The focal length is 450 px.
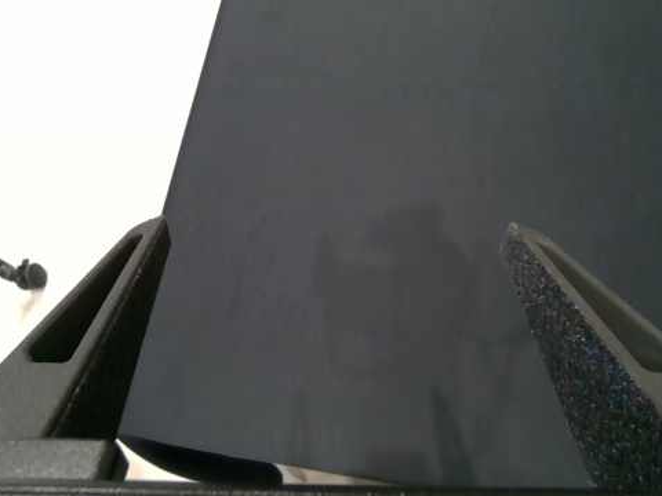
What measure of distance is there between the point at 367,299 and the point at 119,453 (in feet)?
1.03

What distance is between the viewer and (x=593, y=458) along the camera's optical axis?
0.09 m

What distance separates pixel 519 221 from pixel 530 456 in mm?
176

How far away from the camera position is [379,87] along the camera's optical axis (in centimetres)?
44.3

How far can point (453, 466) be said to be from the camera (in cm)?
31.8

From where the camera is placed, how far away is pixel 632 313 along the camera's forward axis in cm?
9.4

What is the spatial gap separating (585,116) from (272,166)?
0.914ft

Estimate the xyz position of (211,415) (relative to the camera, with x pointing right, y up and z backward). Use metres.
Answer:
(-0.097, -0.135, -0.355)

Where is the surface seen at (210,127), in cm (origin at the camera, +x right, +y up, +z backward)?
(-12.6, 12.6, -45.9)

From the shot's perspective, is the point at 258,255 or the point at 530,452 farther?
the point at 258,255

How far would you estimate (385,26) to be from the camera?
0.47 meters

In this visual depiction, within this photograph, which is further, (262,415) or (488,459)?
(262,415)

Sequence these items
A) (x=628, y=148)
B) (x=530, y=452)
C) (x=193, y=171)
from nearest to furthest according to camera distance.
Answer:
(x=530, y=452), (x=628, y=148), (x=193, y=171)

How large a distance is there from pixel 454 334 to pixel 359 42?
311 millimetres

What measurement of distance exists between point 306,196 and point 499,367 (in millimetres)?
213

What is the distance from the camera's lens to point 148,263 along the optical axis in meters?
0.10

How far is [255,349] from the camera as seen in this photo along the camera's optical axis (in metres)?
0.37

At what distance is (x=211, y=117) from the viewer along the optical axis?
1.521ft

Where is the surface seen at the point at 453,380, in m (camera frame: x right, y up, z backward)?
(0.090, -0.099, -0.338)

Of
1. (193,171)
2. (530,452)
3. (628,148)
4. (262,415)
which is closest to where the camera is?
(530,452)

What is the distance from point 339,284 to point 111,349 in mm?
301

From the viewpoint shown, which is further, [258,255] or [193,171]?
[193,171]

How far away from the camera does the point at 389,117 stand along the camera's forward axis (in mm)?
429
